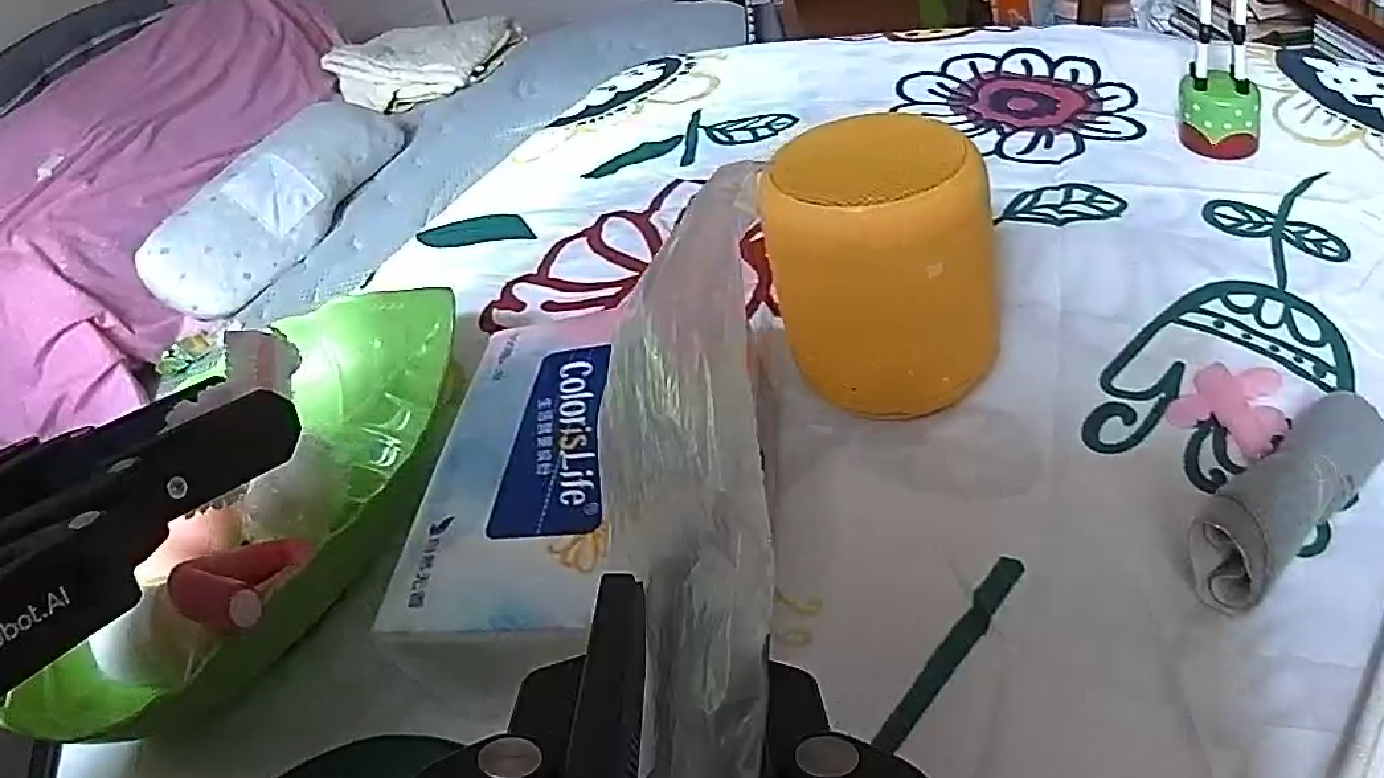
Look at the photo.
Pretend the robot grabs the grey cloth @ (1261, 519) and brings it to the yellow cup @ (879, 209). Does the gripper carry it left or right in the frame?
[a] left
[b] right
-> a
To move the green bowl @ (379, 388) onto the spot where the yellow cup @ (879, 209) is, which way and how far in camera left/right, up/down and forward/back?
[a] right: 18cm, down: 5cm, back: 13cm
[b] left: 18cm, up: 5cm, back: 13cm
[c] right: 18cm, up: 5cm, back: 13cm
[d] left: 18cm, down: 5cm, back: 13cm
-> c
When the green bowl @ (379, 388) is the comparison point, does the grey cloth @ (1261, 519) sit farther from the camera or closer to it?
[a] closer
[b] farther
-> a
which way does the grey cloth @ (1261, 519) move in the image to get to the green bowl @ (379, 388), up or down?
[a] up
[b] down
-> a
